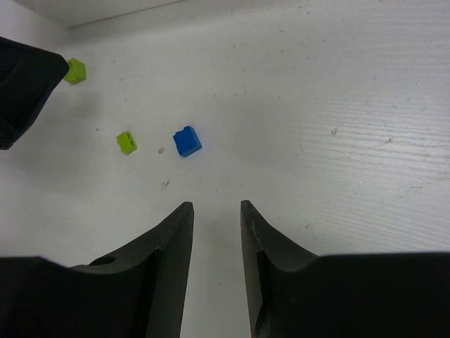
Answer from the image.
A hand sweeping in sideways from the right side of the frame would come level with which one first, the blue brick at [188, 144] or the green brick at [75, 75]?
The blue brick.
If the camera image is displayed rotated a half-turn, which side, left or right, would the green brick at [75, 75] be on relative to the blue brick at [188, 144]?
Right.
If each object's y is its pixel distance from the top edge of the image, which is nearer zero, the yellow-green brick at [125, 141] or the green brick at [75, 75]?
The green brick.
